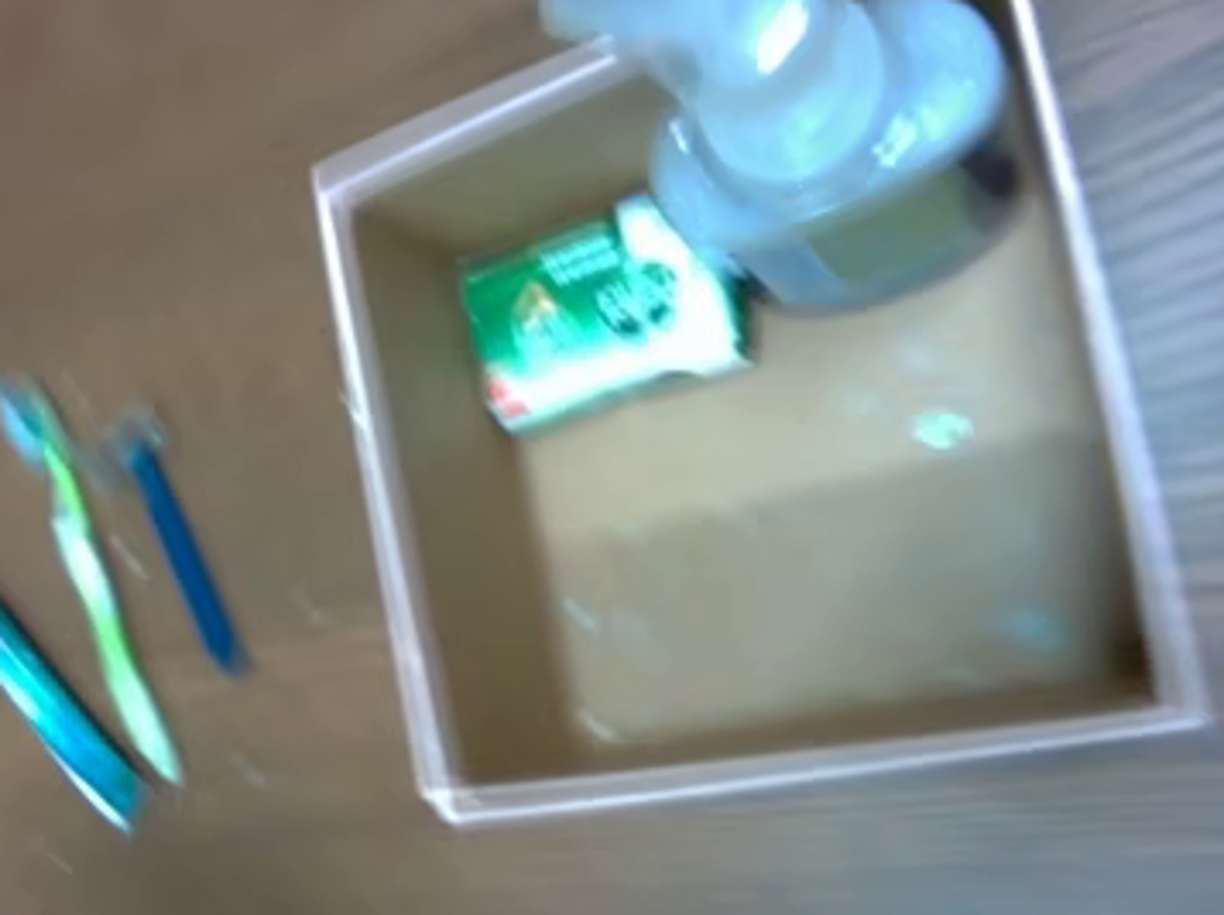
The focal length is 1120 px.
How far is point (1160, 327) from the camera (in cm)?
31.3
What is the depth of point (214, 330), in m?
0.48
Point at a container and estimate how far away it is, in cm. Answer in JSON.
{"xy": [800, 580], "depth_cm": 36.2}
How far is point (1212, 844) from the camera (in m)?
0.31
